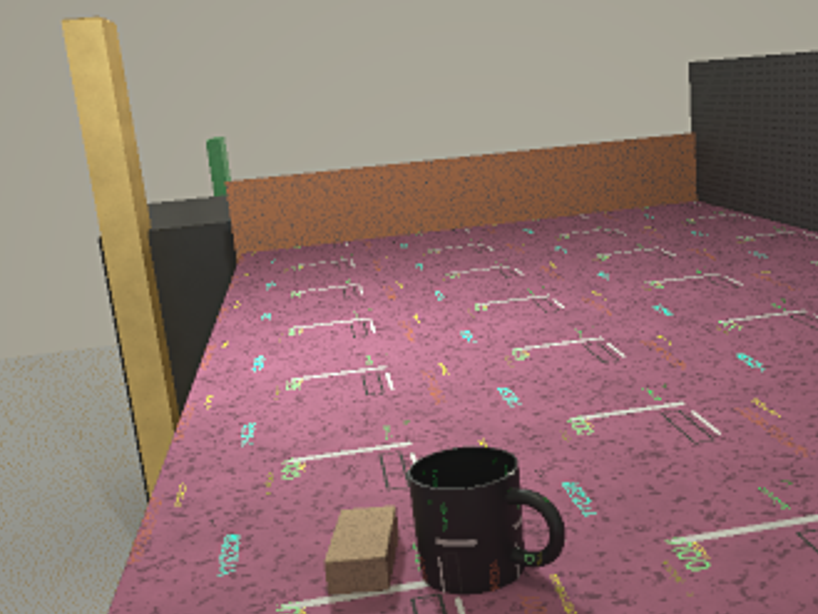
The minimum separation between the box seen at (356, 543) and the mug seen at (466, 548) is 0.7 inches.
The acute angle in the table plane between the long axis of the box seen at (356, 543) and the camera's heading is 5°.
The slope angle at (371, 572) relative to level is 89°.
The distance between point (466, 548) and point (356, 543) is 3.2 inches.
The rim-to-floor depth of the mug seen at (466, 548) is 2.7 inches.
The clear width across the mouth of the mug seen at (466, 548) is 2.7 inches.
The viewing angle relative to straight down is 77°.
